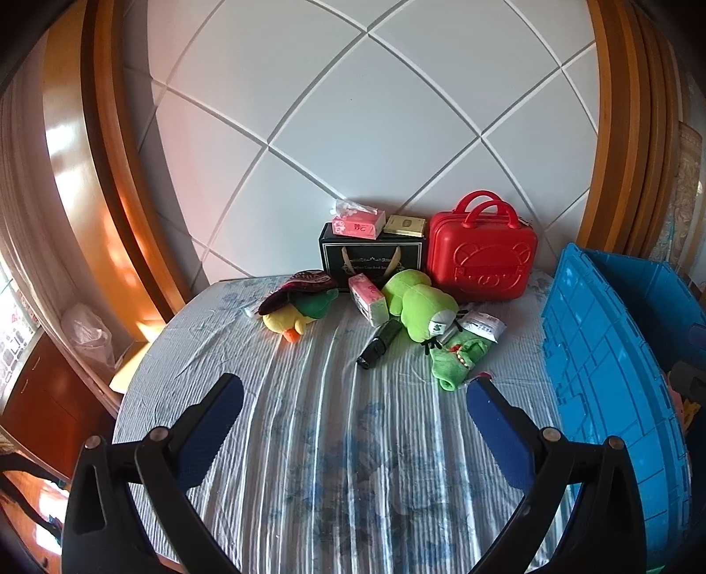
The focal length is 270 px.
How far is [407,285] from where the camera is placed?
2.132ft

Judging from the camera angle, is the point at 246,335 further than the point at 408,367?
Yes

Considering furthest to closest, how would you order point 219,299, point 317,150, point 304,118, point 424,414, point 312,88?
point 219,299, point 317,150, point 304,118, point 312,88, point 424,414

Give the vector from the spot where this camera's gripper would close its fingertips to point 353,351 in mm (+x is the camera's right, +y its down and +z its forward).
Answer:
(3, 90, 506)

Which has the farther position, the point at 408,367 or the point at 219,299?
the point at 219,299

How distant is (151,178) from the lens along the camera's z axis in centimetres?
66.1

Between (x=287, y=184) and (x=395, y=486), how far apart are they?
782 mm

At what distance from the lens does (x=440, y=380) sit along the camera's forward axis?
545 mm

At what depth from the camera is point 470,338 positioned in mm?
592

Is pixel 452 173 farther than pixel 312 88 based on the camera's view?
Yes

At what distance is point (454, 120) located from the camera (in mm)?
584

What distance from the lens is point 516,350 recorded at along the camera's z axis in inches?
22.96

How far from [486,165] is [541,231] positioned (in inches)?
13.38

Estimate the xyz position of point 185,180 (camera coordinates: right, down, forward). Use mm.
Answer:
(-530, -377, 685)

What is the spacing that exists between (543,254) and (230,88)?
46.37 inches

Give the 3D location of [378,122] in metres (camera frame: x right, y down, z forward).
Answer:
(0.068, -0.463, 0.606)

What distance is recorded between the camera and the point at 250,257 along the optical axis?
0.879 m

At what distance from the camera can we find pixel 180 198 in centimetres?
72.2

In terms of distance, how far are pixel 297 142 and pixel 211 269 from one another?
556 mm

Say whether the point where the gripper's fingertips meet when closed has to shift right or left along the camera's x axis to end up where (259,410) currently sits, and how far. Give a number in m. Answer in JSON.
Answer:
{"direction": "left", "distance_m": 0.202}

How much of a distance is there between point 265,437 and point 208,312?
1.595 feet

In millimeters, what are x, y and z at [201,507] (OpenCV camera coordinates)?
(-293, 405, 347)

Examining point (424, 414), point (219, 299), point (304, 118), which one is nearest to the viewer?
point (424, 414)

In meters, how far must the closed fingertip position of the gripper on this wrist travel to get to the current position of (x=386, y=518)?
0.402

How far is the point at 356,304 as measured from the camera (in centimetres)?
76.0

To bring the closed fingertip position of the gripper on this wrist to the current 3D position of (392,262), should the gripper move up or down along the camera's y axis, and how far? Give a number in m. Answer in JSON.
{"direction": "up", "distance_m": 0.129}
